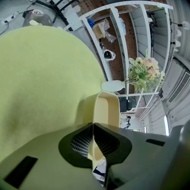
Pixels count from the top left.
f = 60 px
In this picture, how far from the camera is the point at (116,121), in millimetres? The point at (116,121) sits about 168 millimetres away.
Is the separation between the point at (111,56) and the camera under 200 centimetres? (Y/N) Y
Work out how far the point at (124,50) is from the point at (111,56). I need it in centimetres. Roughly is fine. roughly 30 centimetres
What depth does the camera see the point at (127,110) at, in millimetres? Close to 1770 millimetres.
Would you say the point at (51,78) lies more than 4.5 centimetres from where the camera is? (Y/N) Y
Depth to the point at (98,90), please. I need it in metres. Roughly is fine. About 0.30 metres.
